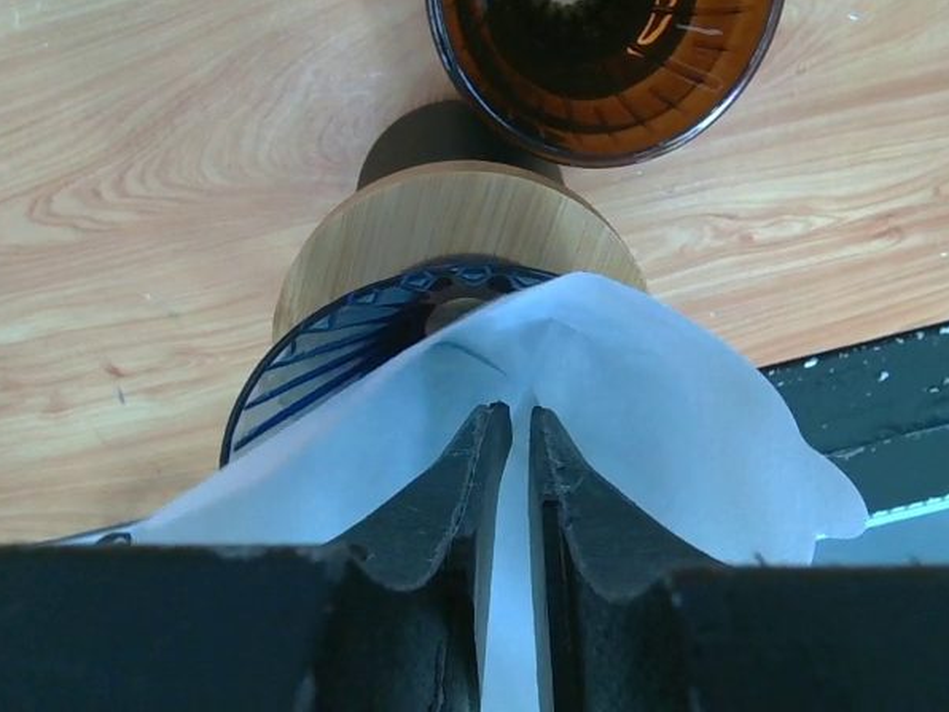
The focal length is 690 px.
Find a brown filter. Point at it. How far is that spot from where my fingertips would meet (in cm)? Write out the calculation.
Where the fingertips would meet: pixel (512, 416), depth ≈ 14.9 cm
Brown filter: pixel (602, 42), depth ≈ 25.9 cm
Ahead = object depth − fingertip depth = 25.9 − 14.9 = 11.0 cm
Right of the fingertips ≈ 3.3 cm
Down from the fingertips ≈ -12.8 cm
Distance = √(ahead² + right² + down²) = √(11.0² + 3.3² + (-12.8)²) = 17.2 cm
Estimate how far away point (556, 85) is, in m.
0.248
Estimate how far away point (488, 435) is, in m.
0.122
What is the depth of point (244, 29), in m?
0.267
